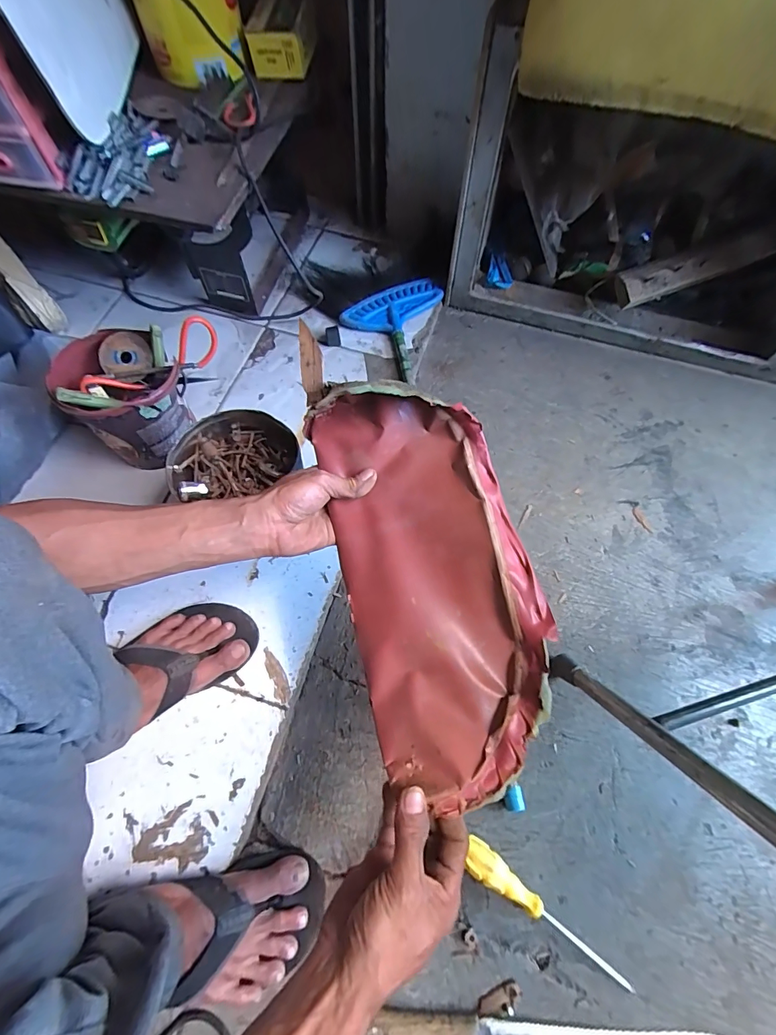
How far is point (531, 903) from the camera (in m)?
0.450
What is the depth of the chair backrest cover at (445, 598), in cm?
39.8
